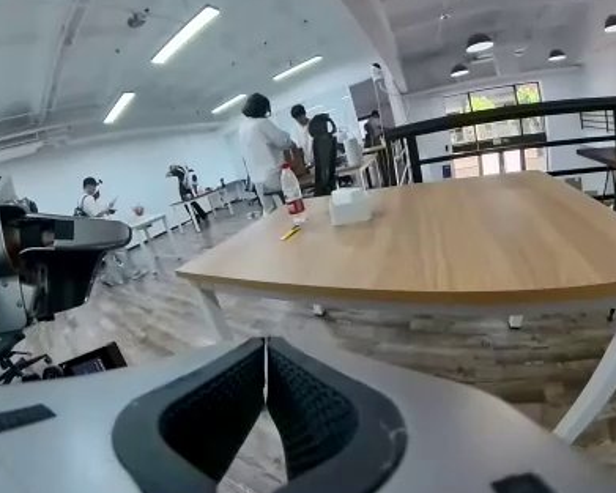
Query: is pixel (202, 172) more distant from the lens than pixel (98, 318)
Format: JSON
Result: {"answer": true}
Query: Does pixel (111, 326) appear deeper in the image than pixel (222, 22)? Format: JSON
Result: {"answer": false}
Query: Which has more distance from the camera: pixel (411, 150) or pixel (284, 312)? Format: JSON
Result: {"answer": "pixel (284, 312)"}
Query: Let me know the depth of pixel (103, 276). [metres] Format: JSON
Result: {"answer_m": 2.97}
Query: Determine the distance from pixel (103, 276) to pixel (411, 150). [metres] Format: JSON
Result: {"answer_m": 4.34}
